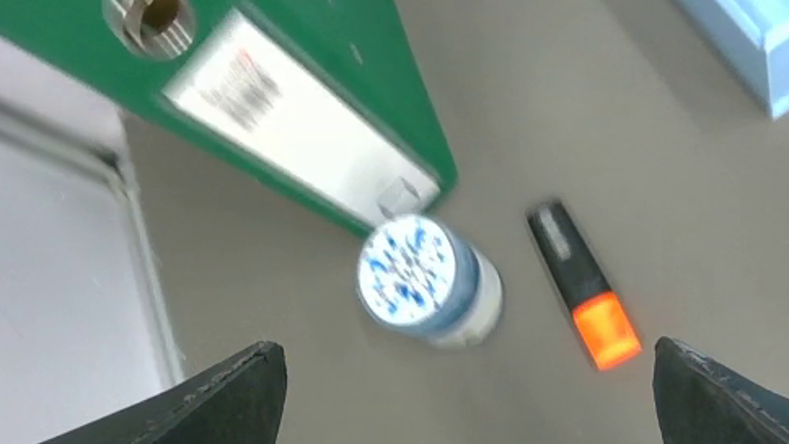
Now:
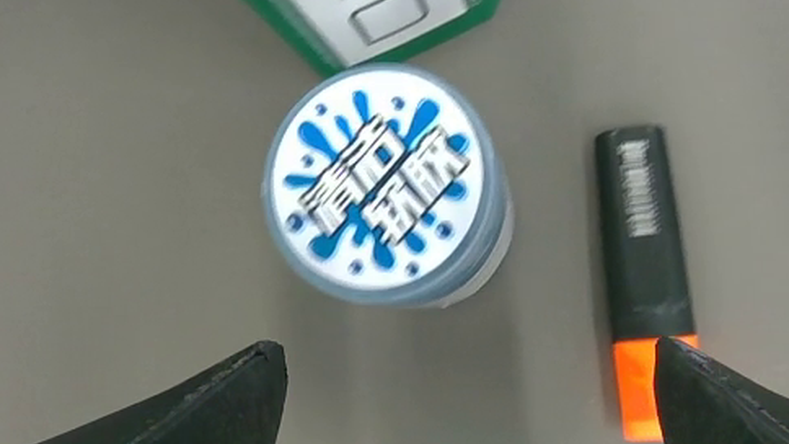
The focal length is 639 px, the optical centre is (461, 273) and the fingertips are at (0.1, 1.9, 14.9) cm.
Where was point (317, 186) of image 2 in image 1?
[382, 283]
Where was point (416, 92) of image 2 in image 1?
[414, 227]
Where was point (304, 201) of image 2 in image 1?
[378, 292]
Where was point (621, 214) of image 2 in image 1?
[551, 250]
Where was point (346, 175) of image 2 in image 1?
[394, 273]
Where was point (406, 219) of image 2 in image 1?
[425, 282]
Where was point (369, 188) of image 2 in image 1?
[405, 276]
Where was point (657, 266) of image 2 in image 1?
[577, 266]
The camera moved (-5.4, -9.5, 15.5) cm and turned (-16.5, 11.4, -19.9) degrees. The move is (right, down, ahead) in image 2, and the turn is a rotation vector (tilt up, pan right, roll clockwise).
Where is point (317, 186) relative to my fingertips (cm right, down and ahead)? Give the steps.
Match in image 1: (382, 283)
Lens distortion: small
With the camera's turn undone = (382, 283) rotated by (16.5, -11.4, 19.9) degrees = (278, 40)
Shift in y = 40 − 186 = -146 px
Pixels from centre = 40 − 273 = -233 px
Depth = (focal length × move down − pixels from centre × move ahead) / shift = (639 × (-9.5) − (-233) × 15.5) / (-146) = (-6070.5 − (-3611.5)) / (-146) = -2459 / (-146) = 16.8 cm
Right of the camera = (x − centre x) × depth / focal length = (317 − 461) × 16.8 / 639 = -3.8 cm
Down from the camera = (y − centre y) × depth / focal length = (186 − 273) × 16.8 / 639 = -2.3 cm
From the fingertips = (right, down, depth) − fingertips = (-3.8, -2.3, 16.8) − (0.1, 1.9, 14.9) = (-3.9, -4.2, 1.9) cm
Between the fingers? no
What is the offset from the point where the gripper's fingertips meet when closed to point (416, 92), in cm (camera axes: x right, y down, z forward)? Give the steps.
Match in image 1: (414, 227)
Lens distortion: small
With the camera's turn undone = (414, 227) rotated by (16.5, -11.4, 19.9) degrees = (331, -8)
Shift in y = -8 − 92 = -100 px
Pixels from centre = -8 − 273 = -281 px
Depth = (focal length × move down − pixels from centre × move ahead) / shift = (639 × (-9.5) − (-281) × 15.5) / (-100) = (-6070.5 − (-4355.5)) / (-100) = -1715 / (-100) = 17.1 cm
Right of the camera = (x − centre x) × depth / focal length = (416 − 461) × 17.1 / 639 = -1.2 cm
Down from the camera = (y − centre y) × depth / focal length = (92 − 273) × 17.1 / 639 = -4.8 cm
From the fingertips = (right, down, depth) − fingertips = (-1.2, -4.8, 17.1) − (0.1, 1.9, 14.9) = (-1.3, -6.7, 2.2) cm
Between the fingers? no
